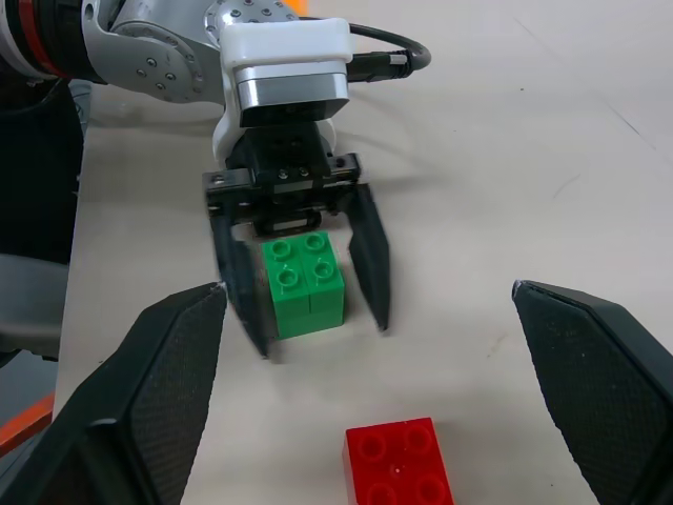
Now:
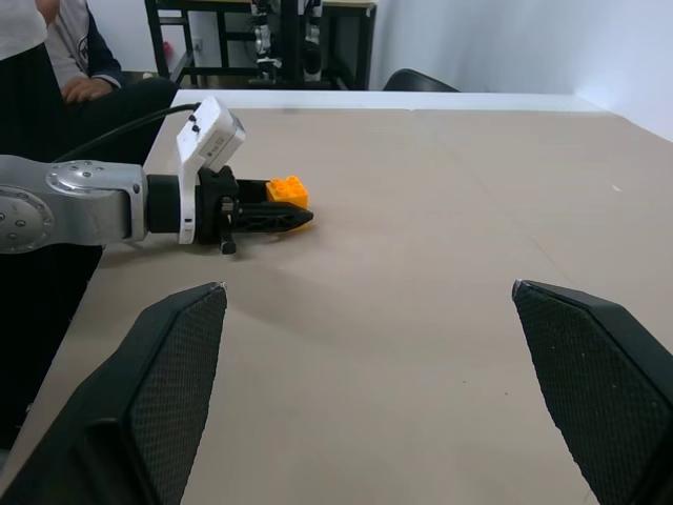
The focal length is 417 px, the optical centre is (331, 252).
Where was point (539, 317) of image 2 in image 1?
on the gripper
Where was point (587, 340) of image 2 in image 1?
on the gripper
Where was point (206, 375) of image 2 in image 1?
on the gripper
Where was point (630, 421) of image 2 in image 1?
on the gripper
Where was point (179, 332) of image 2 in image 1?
on the gripper
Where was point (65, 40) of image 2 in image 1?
out of view
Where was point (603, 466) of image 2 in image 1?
on the gripper
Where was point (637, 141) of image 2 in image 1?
out of view
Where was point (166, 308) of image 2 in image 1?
on the gripper
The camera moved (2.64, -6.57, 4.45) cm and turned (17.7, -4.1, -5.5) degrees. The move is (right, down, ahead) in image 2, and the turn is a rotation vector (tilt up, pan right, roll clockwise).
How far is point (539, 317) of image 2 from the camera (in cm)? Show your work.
Same point in image 1: it moves with the camera, so can't triangulate
Depth ≈ 8.8 cm
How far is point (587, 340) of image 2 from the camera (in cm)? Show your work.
Same point in image 1: it moves with the camera, so can't triangulate
Depth ≈ 7.4 cm
